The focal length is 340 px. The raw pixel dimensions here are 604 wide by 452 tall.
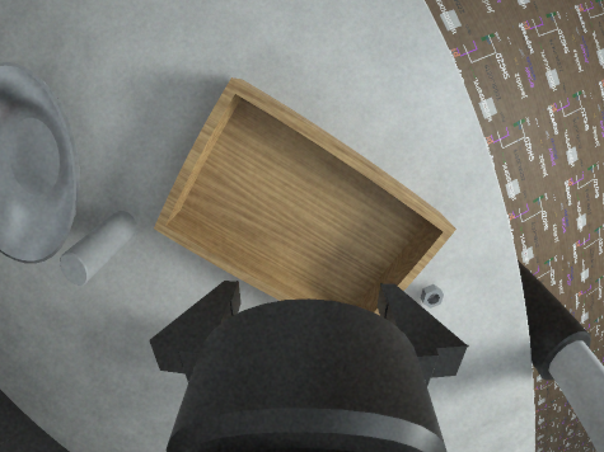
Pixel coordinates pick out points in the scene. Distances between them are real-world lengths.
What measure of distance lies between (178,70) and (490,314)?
38.3 centimetres

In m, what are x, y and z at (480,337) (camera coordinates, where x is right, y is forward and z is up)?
(0.202, 0.333, -0.127)

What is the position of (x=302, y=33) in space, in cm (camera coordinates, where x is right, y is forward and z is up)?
(-0.1, 22.3, 14.3)

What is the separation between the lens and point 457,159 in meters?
0.257

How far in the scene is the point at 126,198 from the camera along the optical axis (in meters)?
0.276

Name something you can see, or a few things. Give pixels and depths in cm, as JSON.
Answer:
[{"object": "bowl", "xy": [17, 163], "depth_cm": 25.8}, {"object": "tray", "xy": [296, 207], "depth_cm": 27.4}, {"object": "nut", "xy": [434, 299], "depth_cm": 30.7}, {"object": "cylinder", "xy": [97, 248], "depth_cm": 22.4}]

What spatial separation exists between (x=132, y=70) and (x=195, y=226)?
0.468ft

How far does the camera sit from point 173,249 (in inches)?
11.62

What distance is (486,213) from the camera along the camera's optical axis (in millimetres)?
275

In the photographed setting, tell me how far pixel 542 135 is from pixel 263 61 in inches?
41.22

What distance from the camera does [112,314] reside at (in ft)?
1.081

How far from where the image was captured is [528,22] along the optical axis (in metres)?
0.736

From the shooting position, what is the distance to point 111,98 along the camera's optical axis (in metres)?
0.241

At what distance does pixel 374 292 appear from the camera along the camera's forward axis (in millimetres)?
291
